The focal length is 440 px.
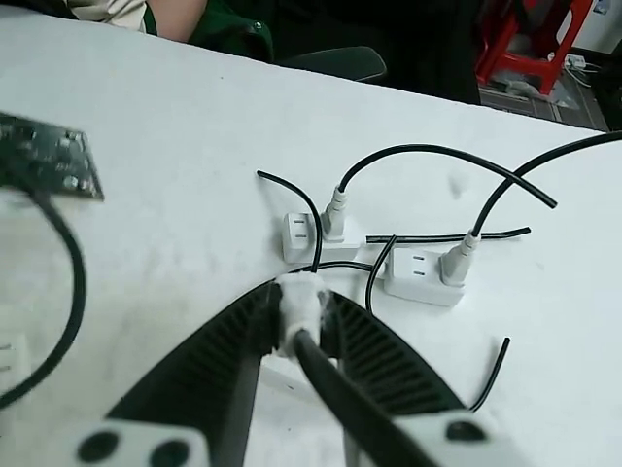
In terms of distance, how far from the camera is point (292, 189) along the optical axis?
30.7 centimetres

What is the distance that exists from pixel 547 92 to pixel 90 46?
1.794 meters

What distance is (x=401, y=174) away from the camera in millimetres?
353

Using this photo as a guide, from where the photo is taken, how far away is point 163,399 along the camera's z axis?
8.5 cm

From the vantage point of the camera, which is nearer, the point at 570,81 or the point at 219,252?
the point at 219,252

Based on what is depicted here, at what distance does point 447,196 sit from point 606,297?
0.417 feet

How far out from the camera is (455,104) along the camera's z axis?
417 millimetres

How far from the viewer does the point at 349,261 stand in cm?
28.6

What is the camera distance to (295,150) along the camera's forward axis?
1.173 ft

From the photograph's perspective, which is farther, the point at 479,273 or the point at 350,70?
the point at 350,70

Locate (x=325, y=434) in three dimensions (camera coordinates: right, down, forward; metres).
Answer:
(0.010, 0.108, 0.232)

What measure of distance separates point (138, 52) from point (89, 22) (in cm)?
7.1

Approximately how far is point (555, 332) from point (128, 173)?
31.1 centimetres

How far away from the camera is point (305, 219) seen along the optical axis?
286mm

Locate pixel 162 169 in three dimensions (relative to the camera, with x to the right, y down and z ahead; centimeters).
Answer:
(-10.7, -4.3, 33.1)

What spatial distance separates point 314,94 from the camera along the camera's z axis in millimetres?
403

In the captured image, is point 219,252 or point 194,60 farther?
point 194,60
